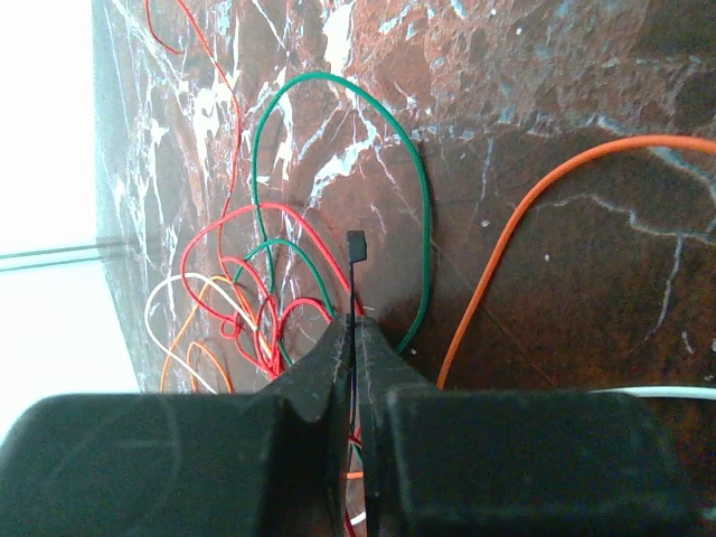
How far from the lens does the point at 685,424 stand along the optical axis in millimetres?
80

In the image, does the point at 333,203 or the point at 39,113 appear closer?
the point at 333,203

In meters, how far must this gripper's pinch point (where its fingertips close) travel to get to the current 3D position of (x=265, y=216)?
0.078

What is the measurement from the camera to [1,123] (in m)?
0.495

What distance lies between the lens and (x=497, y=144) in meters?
0.101

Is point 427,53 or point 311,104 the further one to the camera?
point 311,104

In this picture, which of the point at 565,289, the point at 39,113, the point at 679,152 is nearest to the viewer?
the point at 679,152

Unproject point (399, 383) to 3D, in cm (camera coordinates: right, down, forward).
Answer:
(0.8, 2.2, 8.7)

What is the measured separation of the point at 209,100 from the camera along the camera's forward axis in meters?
0.229

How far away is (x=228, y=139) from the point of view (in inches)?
8.58

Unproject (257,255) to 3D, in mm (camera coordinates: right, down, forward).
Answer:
(-50, -8, 215)

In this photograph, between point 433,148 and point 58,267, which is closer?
point 433,148

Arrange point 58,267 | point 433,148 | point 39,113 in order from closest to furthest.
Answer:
point 433,148 → point 39,113 → point 58,267

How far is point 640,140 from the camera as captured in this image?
78mm

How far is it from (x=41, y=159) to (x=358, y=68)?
59.0 cm

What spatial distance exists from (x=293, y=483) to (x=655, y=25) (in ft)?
0.292

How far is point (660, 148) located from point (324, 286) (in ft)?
0.390

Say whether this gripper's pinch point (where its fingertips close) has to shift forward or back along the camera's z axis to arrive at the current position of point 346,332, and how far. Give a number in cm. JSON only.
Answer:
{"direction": "back", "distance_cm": 2.6}

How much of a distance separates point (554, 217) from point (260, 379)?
7.44 inches

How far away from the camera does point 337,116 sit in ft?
0.480

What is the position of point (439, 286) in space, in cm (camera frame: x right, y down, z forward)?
(2.2, 0.4, 12.3)

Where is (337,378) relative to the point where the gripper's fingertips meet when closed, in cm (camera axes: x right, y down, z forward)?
(0.1, 0.4, -5.9)

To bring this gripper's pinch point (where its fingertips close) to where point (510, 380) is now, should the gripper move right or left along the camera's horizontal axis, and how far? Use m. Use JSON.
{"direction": "right", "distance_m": 0.043}

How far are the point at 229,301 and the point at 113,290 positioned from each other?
0.462 metres

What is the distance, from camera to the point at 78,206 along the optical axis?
64.3cm

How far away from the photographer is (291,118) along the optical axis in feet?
0.554

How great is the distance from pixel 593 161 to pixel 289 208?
119 mm
